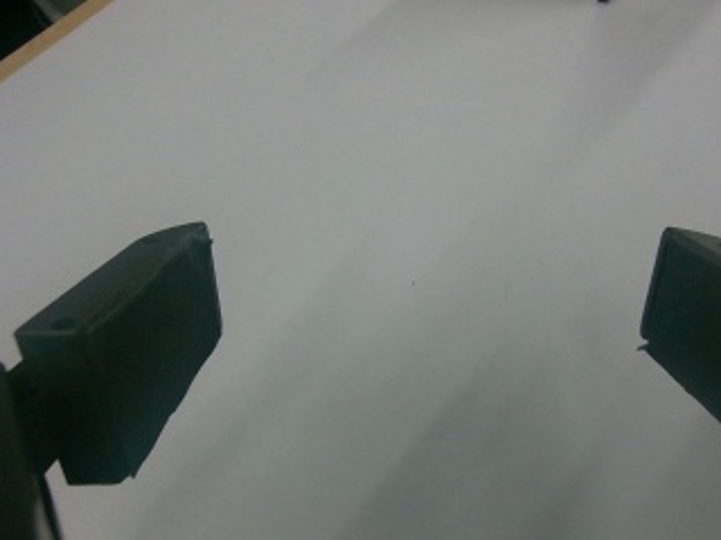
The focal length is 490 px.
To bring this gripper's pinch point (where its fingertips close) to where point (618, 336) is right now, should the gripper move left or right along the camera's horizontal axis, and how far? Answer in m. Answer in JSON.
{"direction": "right", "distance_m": 0.058}

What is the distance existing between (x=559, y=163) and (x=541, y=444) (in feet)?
0.318

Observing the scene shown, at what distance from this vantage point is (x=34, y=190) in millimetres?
263

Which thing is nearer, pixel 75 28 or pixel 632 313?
pixel 632 313

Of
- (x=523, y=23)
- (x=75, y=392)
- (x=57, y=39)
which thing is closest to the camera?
(x=75, y=392)

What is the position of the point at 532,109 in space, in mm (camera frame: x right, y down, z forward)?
(67, -62, 184)

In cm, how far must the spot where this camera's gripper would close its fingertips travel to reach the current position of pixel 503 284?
5.3

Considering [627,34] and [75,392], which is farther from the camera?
[627,34]

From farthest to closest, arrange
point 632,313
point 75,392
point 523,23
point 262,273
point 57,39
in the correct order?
point 57,39, point 523,23, point 262,273, point 632,313, point 75,392

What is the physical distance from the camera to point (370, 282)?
0.542 feet

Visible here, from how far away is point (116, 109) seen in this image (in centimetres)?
28.2

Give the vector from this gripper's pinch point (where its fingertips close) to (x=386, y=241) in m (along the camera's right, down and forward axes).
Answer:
(-0.004, -0.005, 0.065)

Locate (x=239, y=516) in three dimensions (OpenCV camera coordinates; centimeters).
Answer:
(-3.3, 6.8, 13.8)

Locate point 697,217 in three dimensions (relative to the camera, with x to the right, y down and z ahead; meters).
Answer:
(0.102, -0.016, 0.140)

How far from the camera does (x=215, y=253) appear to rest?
19.6 centimetres

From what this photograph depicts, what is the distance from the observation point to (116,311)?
70 mm

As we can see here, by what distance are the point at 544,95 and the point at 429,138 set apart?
0.157 feet

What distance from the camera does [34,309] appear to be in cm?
21.2

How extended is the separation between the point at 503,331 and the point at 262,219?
0.105m

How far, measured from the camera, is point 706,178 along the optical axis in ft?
0.477

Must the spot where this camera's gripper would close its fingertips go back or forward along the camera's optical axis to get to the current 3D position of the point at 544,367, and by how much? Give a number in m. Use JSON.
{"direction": "forward", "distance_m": 0.025}

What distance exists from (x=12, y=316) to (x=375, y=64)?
0.629ft

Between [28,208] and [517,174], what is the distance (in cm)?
23.6

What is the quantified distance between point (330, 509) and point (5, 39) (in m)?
1.766

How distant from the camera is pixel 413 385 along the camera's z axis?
5.55 inches

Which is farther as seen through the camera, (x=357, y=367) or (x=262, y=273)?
(x=262, y=273)

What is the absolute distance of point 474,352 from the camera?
140mm
